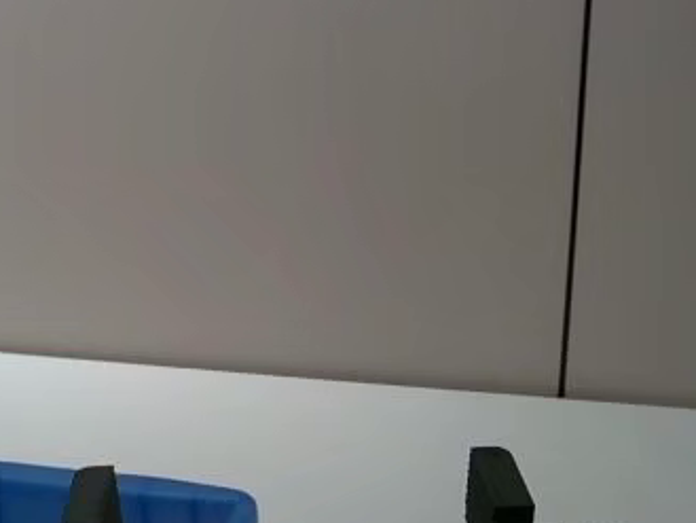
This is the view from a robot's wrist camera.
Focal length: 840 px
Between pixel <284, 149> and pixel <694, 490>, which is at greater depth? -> pixel <284, 149>
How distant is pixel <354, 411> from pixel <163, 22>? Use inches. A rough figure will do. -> 12
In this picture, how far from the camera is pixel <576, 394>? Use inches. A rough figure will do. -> 23
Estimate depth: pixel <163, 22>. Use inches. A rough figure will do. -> 22
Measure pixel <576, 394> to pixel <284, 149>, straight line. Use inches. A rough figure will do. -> 10
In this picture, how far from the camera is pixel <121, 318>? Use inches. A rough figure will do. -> 25
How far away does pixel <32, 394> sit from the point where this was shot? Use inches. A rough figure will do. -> 23
